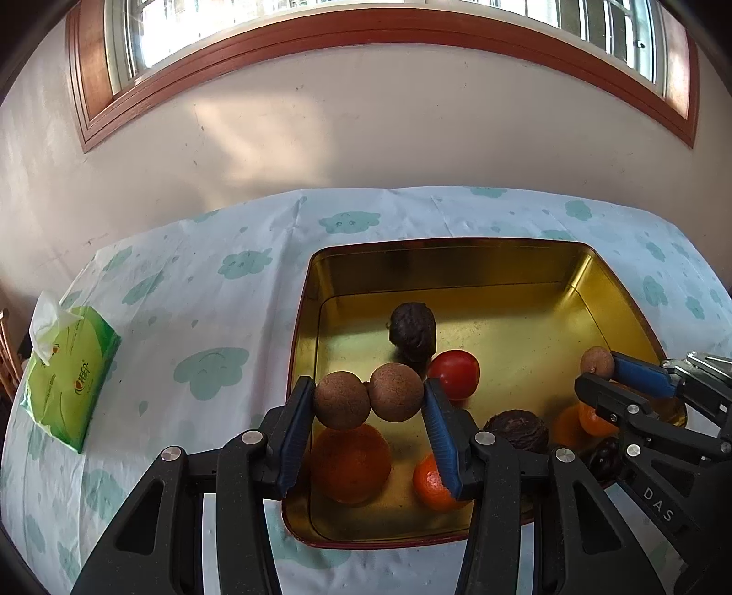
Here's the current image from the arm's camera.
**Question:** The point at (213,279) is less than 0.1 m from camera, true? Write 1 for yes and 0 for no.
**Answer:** 0

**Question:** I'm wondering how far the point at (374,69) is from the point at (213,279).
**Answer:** 0.385 m.

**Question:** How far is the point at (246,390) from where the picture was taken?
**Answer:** 0.173 m.

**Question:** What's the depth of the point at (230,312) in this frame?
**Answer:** 0.223 m.

